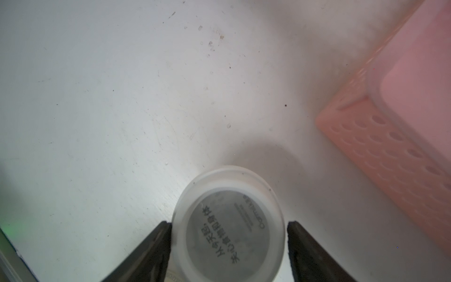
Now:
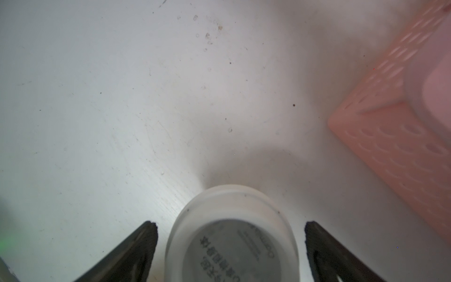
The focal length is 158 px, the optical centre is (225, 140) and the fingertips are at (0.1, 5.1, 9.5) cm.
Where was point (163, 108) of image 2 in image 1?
[169, 105]
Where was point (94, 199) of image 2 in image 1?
[102, 186]
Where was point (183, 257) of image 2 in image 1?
[187, 225]
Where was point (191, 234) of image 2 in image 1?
[194, 201]
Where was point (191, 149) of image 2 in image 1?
[193, 142]
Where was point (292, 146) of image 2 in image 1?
[284, 141]
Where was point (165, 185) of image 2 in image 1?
[168, 175]
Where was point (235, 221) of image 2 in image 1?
[234, 192]
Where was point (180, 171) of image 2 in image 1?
[183, 162]
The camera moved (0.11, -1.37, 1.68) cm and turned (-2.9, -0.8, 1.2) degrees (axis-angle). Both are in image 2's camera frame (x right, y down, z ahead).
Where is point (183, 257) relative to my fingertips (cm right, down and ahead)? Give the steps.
Same point in image 1: (187, 225)
Lens distortion: small
Corrected for the turn = (187, 225) rotated by (2.9, 0.8, -1.2) degrees = (192, 215)
Disparity in y = 215 - 257 = -42 px
Pixels from centre = 215 - 140 = 75 px
Depth = (focal length × move down - pixels from centre × move ahead) / disparity = (158 × (-1.37) - 75 × 1.68) / (-42) = (-216.46 - 126) / (-42) = -342.46 / (-42) = 8.2 cm
Right of the camera ≈ -2.2 cm
Down from the camera ≈ 5.6 cm
Offset = (right, down, depth) - fingertips = (-2.2, 5.6, 8.2) - (0.1, 5.1, 9.5) = (-2.3, 0.5, -1.3) cm
Between the fingers? maybe
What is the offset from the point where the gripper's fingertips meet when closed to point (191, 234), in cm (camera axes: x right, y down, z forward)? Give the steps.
Same point in image 1: (194, 201)
Lens distortion: small
Corrected for the turn = (194, 201) rotated by (2.9, 0.8, -1.2) degrees = (198, 192)
Disparity in y = 192 - 234 = -42 px
Pixels from centre = 192 - 140 = 52 px
Depth = (focal length × move down - pixels from centre × move ahead) / disparity = (158 × (-1.37) - 52 × 1.68) / (-42) = (-216.46 - 87.36) / (-42) = -303.82 / (-42) = 7.2 cm
Right of the camera ≈ -1.6 cm
Down from the camera ≈ 4.0 cm
Offset = (right, down, depth) - fingertips = (-1.6, 4.0, 7.2) - (0.1, 5.1, 9.5) = (-1.7, -1.1, -2.3) cm
Between the fingers? no
